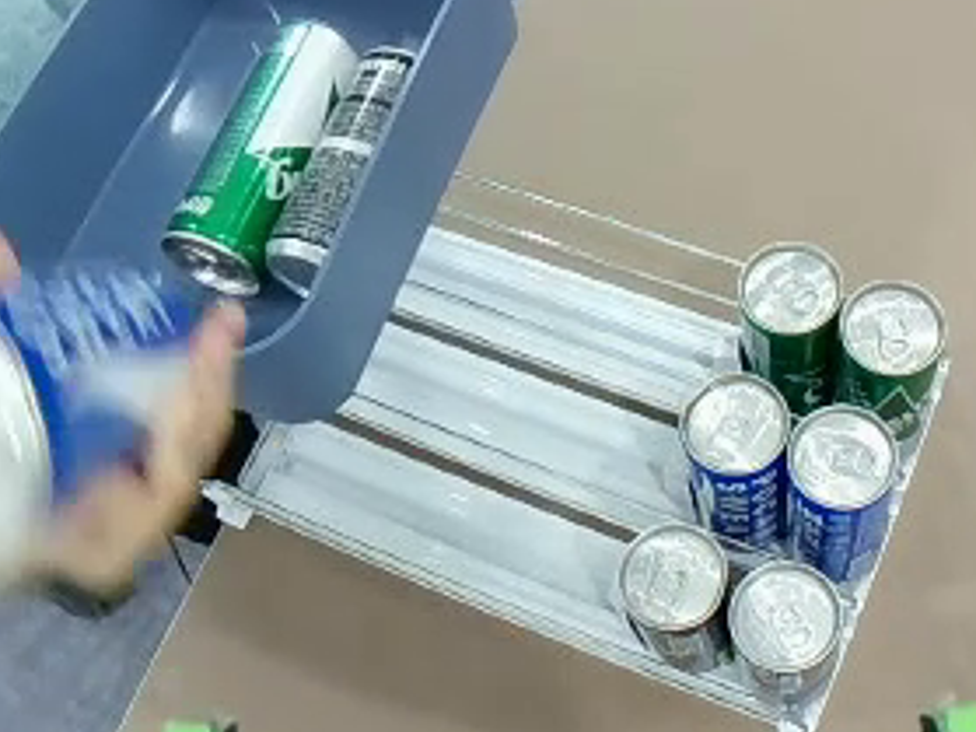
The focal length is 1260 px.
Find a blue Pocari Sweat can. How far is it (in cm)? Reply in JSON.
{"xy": [732, 422], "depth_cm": 58.6}
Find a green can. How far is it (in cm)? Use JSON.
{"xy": [257, 159], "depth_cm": 56.3}
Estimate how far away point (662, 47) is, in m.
0.86
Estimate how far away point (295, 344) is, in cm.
50.6
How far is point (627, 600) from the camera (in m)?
0.58
